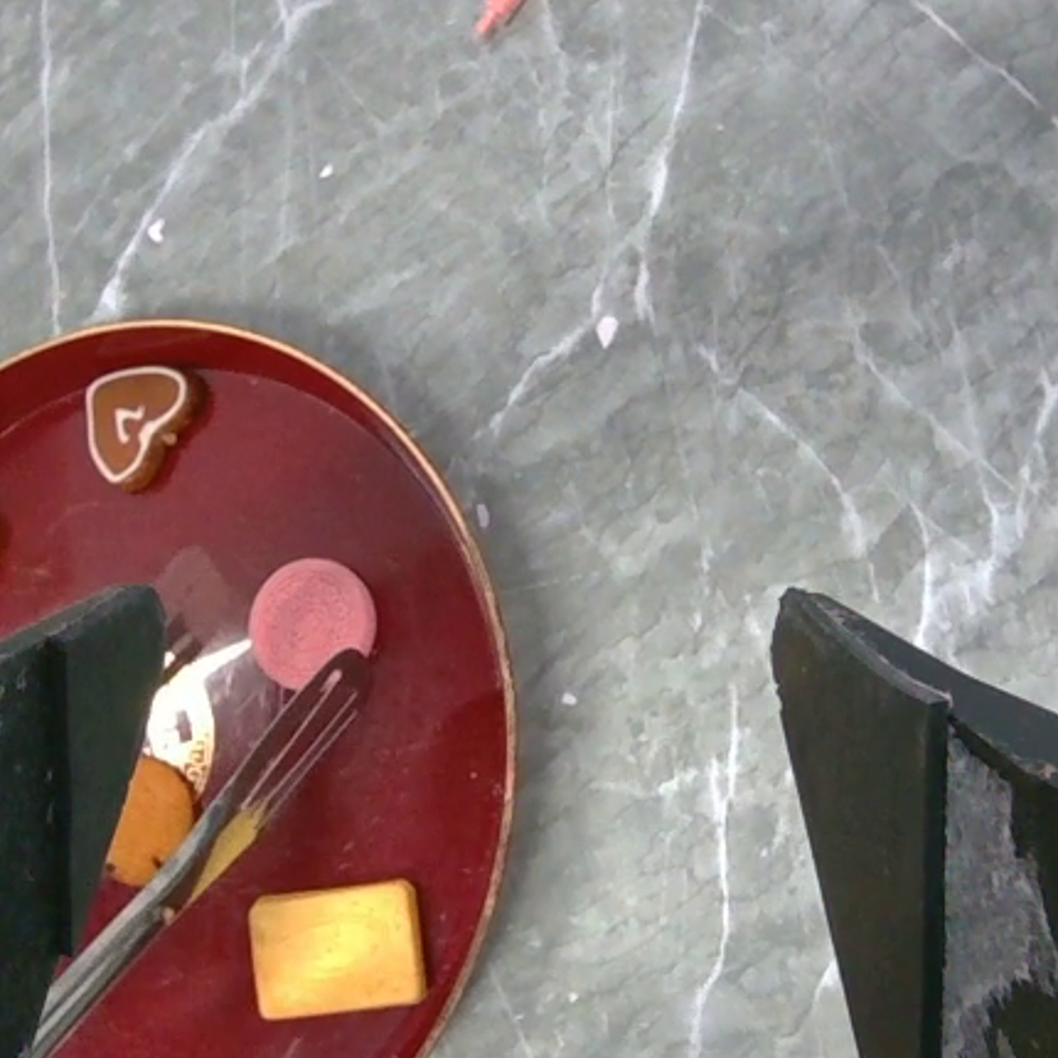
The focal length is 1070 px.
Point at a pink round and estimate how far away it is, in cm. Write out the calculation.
Position in the image: (308, 618)
Opposite edges: (251, 649), (366, 589)
Size in pixels = sqrt((366 - 251)^2 + (649 - 589)^2) = 130 px
Real size: about 4.6 cm
Distance from the camera = focal length * real size / size in pixels = 1070 * 4.6 / 130 = 37.9 cm
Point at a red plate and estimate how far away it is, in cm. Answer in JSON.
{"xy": [294, 478], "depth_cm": 38.2}
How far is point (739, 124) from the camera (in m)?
0.366
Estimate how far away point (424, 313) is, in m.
0.386
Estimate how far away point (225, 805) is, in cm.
35.6
